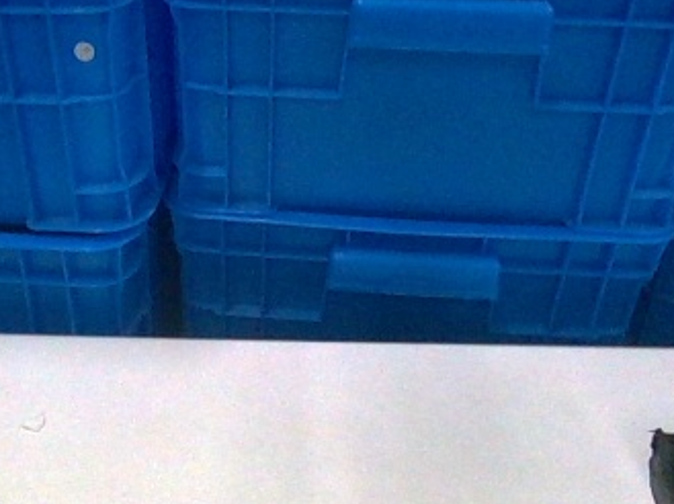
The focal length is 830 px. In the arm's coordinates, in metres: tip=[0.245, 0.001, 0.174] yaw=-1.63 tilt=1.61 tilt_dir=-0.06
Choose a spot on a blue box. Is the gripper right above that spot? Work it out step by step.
Blue box: at (437, 82)
Going straight down, the gripper lands: below the picture
Offset right in the picture ≈ 0.089 m
Offset up in the picture ≈ 0.363 m
Picture right, in the arm's axes = (cos(yaw), sin(yaw)) = (cos(-1.63), sin(-1.63)) = (-0.059, -0.998)
Picture up, in the arm's axes = (-sin(yaw), cos(yaw)) = (0.998, -0.059)
Move = offset right · picture right + offset up · picture up = 0.089 · (-0.059, -0.998) + 0.363 · (0.998, -0.059) = (0.357, -0.110) m
Goal = tip + move = (0.245, 0.001) + (0.357, -0.110) = (0.602, -0.109) m
Length of the move = √(0.357² + (-0.110)²) = 0.374 m
Lined up (within 0.02 m)? 0.374 ≥ 0.02, so no
